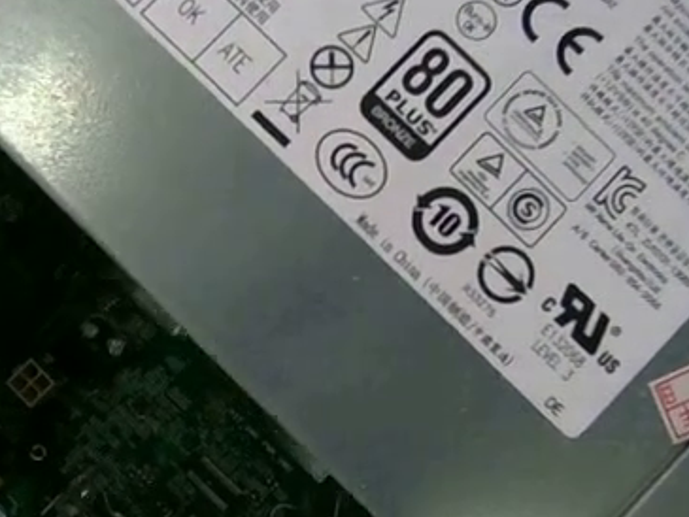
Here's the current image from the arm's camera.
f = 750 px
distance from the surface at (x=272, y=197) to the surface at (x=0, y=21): 0.033 metres
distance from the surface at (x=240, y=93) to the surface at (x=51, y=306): 0.155 metres
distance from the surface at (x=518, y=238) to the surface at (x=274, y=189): 0.026 metres
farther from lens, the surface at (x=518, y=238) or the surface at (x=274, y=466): The surface at (x=274, y=466)
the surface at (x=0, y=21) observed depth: 0.074 metres
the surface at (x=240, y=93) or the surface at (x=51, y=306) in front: The surface at (x=240, y=93)
